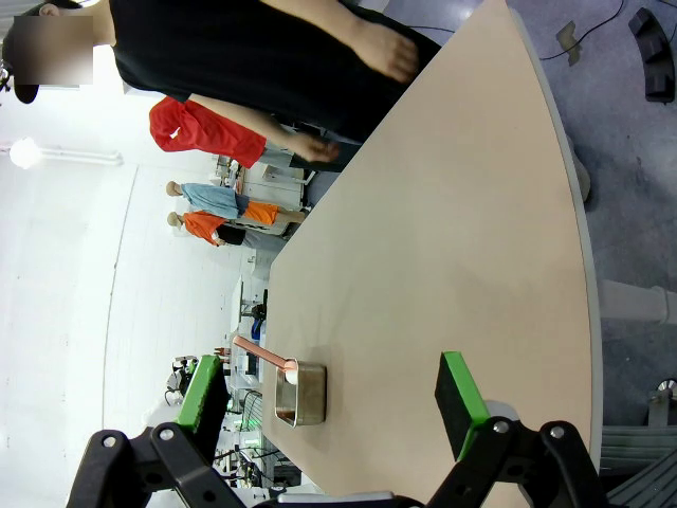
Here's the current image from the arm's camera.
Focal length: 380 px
Can you tell how far the surface at (246,456) is from the camera? [feet] Number only. -> 6.8
Depth to the surface at (51,130), please. [feet] Number only. -> 13.3
How far away from the viewer does the surface at (123,137) sit? [feet] Number only. -> 14.9
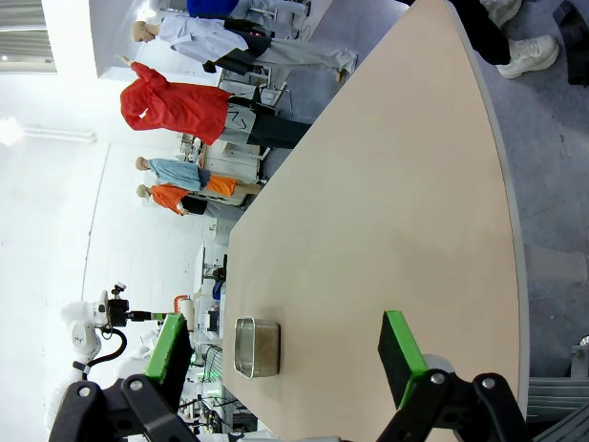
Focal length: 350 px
Can you tell how far the surface at (206,345) is from the camera? [feet] Number only. -> 9.1
Depth to the surface at (532,132), please. [feet] Number only. -> 3.3
How far away from the viewer does the surface at (114,206) sit? [feet] Number only. -> 15.3
